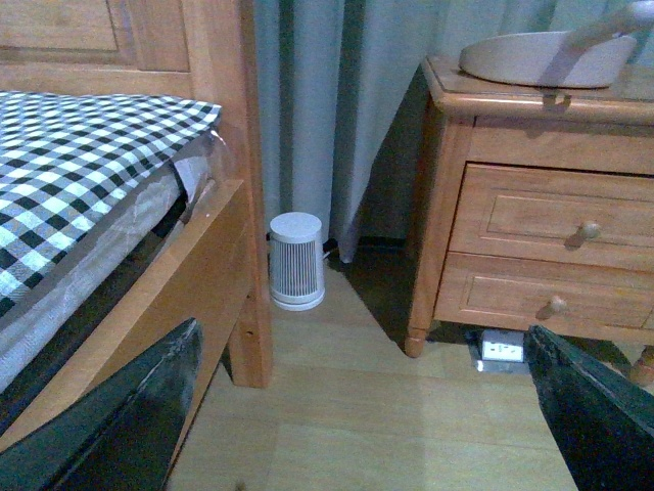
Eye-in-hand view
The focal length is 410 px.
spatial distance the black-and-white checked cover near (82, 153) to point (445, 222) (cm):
47.7
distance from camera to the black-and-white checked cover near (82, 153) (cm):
28.3
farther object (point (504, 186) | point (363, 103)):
point (363, 103)
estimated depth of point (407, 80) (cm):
84.5
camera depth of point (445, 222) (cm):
60.9
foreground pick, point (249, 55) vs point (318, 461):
point (249, 55)
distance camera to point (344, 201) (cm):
98.2
